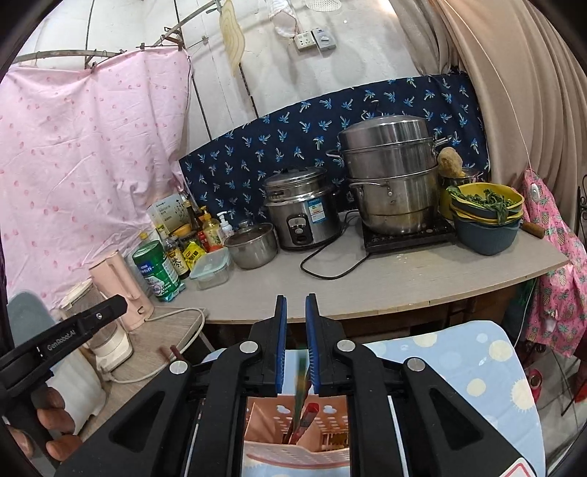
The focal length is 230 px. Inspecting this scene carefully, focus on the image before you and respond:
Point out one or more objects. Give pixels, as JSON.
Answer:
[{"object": "dotted blue cloth", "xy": [477, 367]}, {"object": "green chopstick", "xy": [302, 378]}]

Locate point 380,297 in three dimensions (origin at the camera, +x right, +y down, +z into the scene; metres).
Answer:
(0.192, 0.114, 0.474)

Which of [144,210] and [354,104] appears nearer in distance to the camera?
[354,104]

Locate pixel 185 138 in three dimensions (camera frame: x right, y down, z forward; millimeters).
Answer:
(-610, -601, 1053)

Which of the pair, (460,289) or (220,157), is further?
(220,157)

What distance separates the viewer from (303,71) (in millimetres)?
823

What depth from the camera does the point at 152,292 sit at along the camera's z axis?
2.383 ft

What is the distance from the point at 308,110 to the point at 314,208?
441 mm

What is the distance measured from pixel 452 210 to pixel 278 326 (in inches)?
25.17

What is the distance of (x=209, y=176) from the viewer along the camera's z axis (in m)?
1.060

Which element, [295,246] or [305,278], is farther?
[295,246]

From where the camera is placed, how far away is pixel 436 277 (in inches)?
18.32

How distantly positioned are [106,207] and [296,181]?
72.5 cm

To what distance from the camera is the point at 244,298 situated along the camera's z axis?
2.079ft

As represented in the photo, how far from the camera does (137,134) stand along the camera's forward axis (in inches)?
29.11

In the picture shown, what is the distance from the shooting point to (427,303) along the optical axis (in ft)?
1.351

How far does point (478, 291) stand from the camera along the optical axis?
375 mm

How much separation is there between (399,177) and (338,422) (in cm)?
53.2
